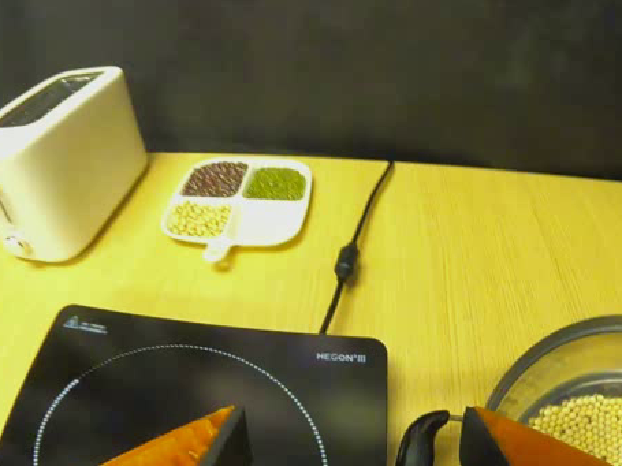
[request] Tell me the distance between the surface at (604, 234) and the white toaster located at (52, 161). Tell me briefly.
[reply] approx 0.606 m
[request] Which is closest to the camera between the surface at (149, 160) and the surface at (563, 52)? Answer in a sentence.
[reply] That's the surface at (563, 52).
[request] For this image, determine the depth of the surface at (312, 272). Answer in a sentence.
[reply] The surface at (312, 272) sits about 0.410 m away.
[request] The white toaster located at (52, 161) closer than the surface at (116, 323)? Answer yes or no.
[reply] no
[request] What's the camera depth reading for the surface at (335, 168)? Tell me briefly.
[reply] Roughly 0.538 m.
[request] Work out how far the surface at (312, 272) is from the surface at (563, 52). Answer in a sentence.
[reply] I'd say 0.384 m.
